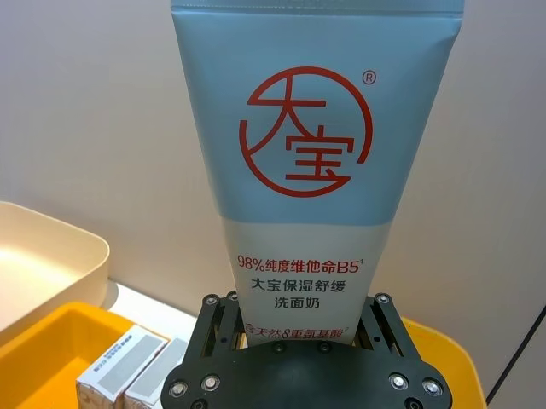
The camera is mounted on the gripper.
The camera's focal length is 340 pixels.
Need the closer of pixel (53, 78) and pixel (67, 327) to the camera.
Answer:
Going with pixel (67, 327).
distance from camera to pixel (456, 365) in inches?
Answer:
12 in from the camera.
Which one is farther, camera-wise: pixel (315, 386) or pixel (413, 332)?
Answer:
I'd go with pixel (413, 332).
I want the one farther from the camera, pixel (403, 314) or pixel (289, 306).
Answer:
My answer is pixel (403, 314).
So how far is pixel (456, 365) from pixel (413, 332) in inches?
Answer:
Around 2 in.
